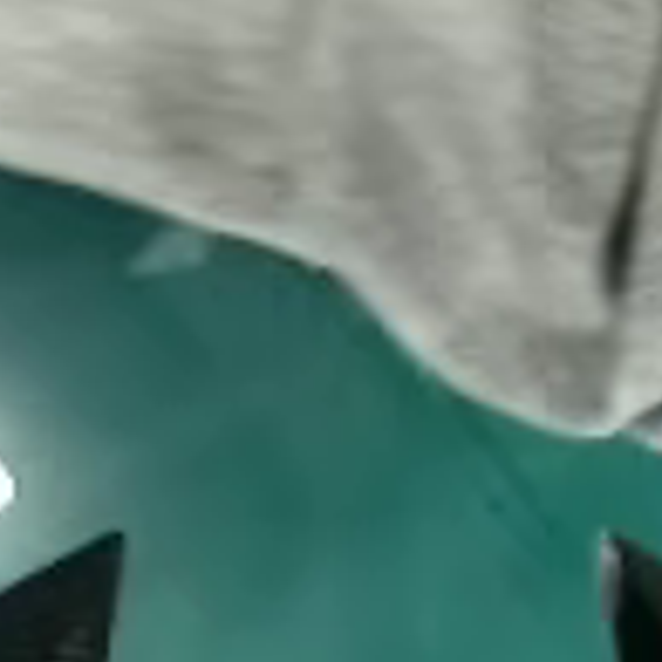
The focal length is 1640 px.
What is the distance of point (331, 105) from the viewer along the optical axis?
9.20 inches

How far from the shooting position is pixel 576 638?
290 millimetres

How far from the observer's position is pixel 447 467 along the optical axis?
274 millimetres

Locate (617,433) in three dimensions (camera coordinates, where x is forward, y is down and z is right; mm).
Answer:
(280, 18, 49)

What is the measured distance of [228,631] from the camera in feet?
0.892

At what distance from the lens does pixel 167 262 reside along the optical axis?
0.823ft

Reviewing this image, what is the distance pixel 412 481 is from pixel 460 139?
63 mm

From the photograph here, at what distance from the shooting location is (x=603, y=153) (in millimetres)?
246

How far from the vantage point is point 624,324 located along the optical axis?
0.256 m

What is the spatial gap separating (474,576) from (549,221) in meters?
0.068

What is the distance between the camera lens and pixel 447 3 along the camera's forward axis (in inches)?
9.18

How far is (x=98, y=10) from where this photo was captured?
8.70 inches

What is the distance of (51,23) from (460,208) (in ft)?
0.214

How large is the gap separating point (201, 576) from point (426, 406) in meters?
0.046

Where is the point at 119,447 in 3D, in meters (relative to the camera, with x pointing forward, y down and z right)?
(0.257, 0.018, -0.033)

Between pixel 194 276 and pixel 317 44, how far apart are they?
0.142ft

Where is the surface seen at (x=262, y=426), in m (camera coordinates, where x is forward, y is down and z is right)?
(0.263, 0.015, -0.011)
